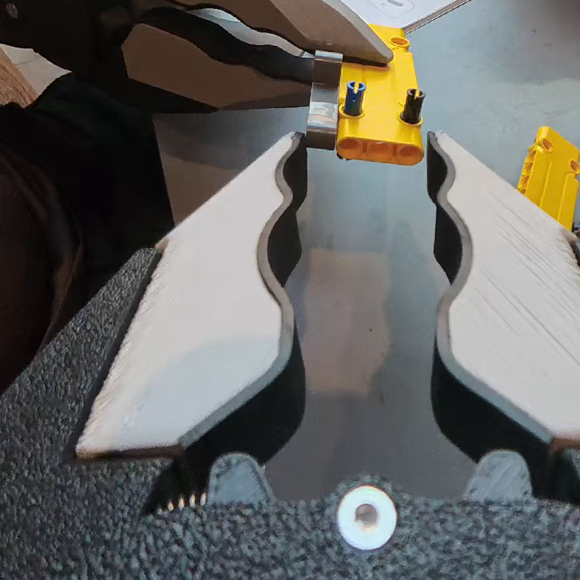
Query: More than 9cm between the camera and the point at (352, 481)?
Result: Yes.
Query: Looking from the camera, how much further away is the point at (24, 204) than the point at (391, 183)? Answer in a sentence.
Result: Along the viewing axis, the point at (24, 204) lies beyond the point at (391, 183) by 10.9cm.
Query: Looking at this photo, would you say the point at (57, 36) is nearer to the camera than the point at (190, 148)?
Result: Yes.
Query: How far away does the point at (31, 119) sit from the point where this was shot? Answer in a sentence.
Result: The camera is separated from the point at (31, 119) by 38.9cm.
